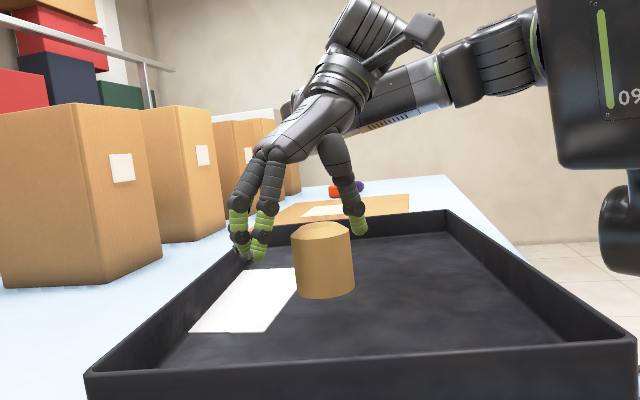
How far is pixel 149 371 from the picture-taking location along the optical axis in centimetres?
27.5

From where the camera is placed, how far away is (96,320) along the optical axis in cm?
52.6

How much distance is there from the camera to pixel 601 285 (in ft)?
7.715

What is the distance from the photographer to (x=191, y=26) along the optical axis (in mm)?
3647

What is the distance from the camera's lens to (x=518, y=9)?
3088 millimetres

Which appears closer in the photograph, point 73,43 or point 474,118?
point 73,43

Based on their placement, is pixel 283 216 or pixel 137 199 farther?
pixel 283 216

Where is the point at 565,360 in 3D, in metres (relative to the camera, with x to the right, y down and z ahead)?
(0.148, 0.097, 0.249)

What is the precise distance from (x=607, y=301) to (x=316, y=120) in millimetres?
2385

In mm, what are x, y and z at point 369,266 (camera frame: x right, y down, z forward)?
(72, 97, 604)

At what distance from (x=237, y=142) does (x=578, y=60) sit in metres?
0.943

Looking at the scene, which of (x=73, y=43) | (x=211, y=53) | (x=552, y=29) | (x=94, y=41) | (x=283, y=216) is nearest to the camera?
(x=552, y=29)

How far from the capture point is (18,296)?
68.0 centimetres

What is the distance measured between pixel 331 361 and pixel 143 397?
0.129m

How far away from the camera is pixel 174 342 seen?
0.408 meters

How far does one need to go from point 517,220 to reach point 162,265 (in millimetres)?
3141

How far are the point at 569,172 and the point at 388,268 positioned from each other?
317.7cm

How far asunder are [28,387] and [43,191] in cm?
41.2

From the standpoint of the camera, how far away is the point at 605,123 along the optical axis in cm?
48.7

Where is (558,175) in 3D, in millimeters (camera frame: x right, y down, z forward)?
(1842, -189, 3190)

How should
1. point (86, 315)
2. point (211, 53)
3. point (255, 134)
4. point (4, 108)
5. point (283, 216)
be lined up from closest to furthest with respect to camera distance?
point (86, 315) → point (283, 216) → point (255, 134) → point (4, 108) → point (211, 53)

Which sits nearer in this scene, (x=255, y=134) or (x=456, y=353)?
(x=456, y=353)

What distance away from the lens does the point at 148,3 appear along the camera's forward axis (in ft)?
12.147
